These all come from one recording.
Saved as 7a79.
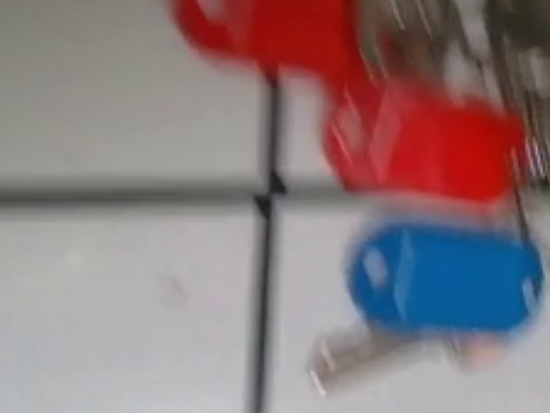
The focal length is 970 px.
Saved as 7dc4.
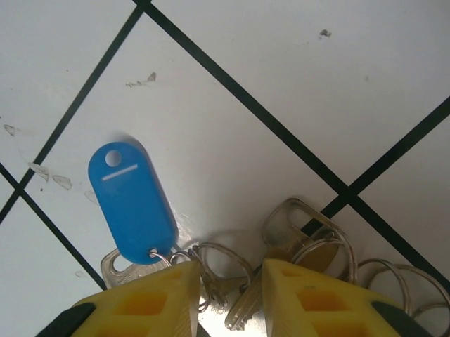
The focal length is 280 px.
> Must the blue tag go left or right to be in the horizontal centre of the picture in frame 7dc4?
Right.
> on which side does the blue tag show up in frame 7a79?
Right.
